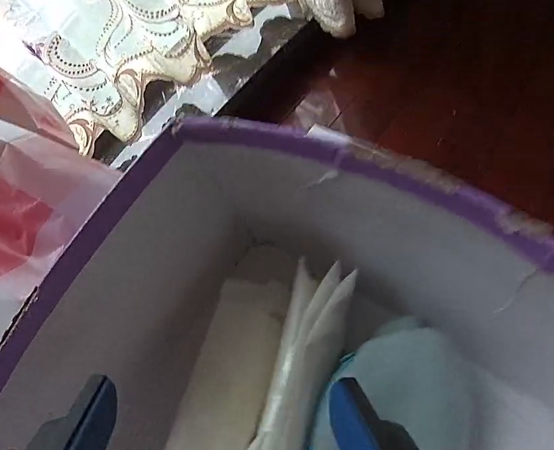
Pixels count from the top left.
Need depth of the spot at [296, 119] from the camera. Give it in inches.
38.7
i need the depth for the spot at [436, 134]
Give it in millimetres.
883
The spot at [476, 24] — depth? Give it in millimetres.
1023
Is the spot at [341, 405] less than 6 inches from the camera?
yep
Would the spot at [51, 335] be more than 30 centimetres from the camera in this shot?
nope
